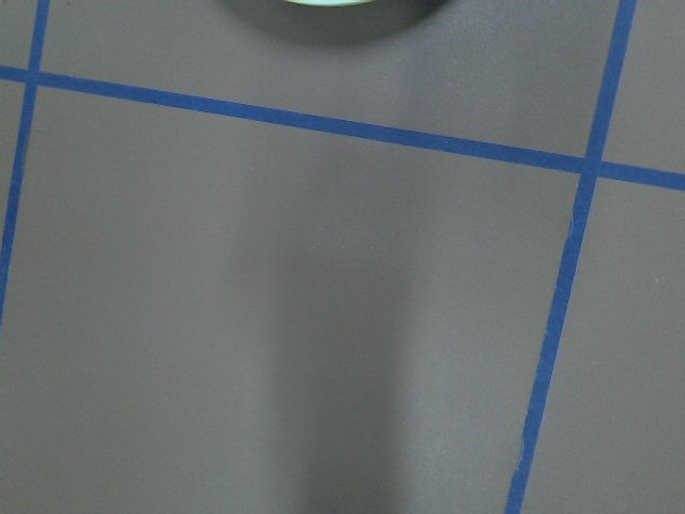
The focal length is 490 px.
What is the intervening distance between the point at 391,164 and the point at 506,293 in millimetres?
116

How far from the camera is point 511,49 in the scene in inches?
12.54

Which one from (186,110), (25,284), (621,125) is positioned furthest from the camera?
(25,284)

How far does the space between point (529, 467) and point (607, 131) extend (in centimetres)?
22.6

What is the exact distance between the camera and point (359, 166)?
1.106 ft

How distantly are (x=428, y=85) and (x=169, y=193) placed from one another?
198 millimetres

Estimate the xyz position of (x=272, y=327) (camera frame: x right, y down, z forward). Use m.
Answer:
(-0.050, 0.051, 0.353)

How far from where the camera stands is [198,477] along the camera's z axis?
1.204 feet

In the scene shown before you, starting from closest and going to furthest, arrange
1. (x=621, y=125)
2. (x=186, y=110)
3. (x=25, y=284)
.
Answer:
(x=621, y=125), (x=186, y=110), (x=25, y=284)

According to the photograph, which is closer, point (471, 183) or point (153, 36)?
point (471, 183)

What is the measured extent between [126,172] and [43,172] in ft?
0.226

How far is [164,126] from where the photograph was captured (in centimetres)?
35.7

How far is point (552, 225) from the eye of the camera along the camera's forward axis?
12.61 inches

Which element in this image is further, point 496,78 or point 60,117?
point 60,117

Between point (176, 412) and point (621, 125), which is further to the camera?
point (176, 412)

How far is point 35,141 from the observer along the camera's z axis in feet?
1.224

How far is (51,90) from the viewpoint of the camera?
0.369 metres

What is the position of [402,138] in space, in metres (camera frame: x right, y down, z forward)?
(0.040, -0.078, 0.332)

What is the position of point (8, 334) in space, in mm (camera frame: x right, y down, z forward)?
(-262, 62, 385)

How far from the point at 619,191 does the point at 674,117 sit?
0.182 ft

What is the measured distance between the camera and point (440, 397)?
0.337m

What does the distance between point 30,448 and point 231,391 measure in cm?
17.6

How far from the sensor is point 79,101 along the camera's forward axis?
366 mm
